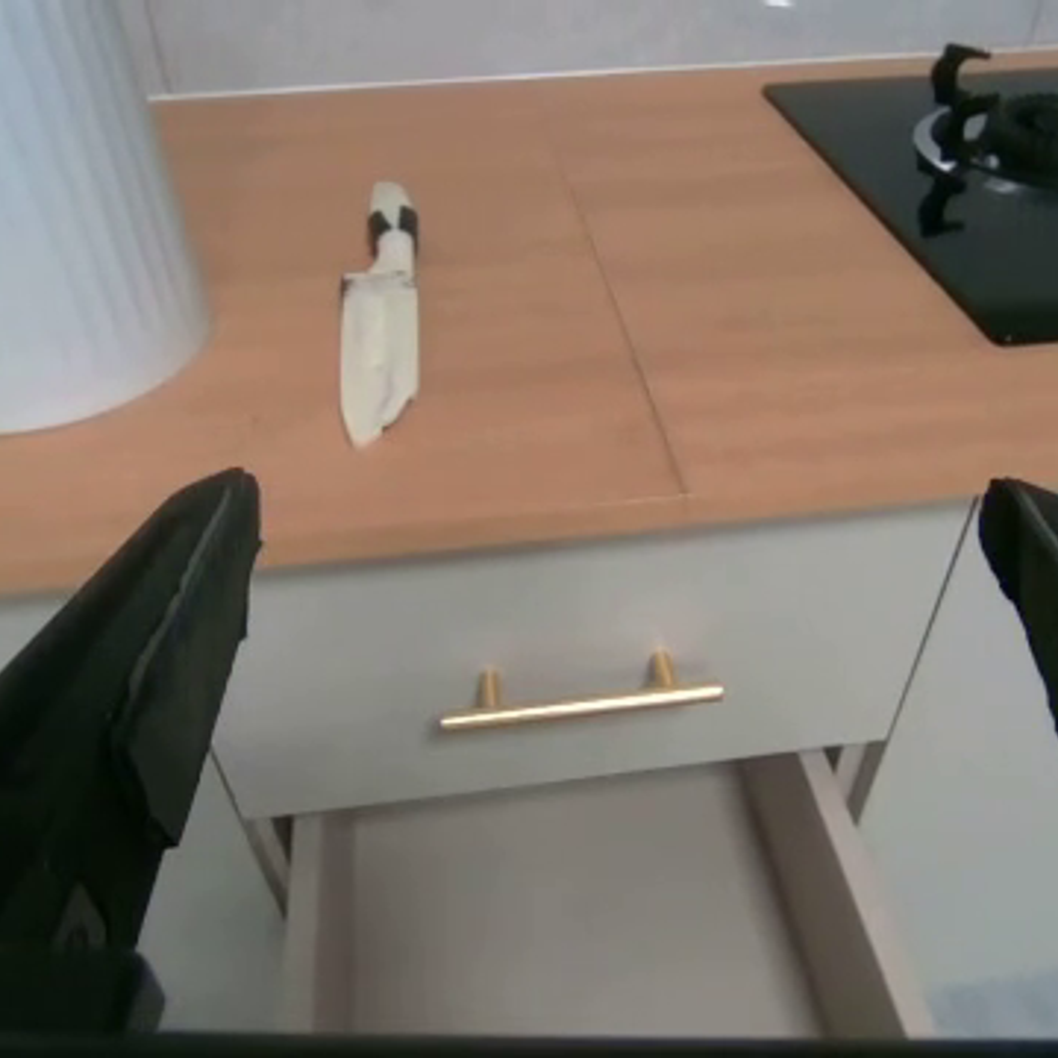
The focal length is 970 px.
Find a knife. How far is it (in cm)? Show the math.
Position in the image: (380, 330)
Endpoints: (342, 315), (418, 315)
Size in pixels = 418 - 342 = 76 px
Real size ~ 3.5 cm
Depth = focal length * real size / size in pixels = 970 * 3.5 / 76 = 44.7 cm
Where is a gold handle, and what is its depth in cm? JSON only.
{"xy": [577, 700], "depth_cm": 43.0}
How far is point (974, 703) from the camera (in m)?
0.49
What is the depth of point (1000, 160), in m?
0.56
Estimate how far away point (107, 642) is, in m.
0.09
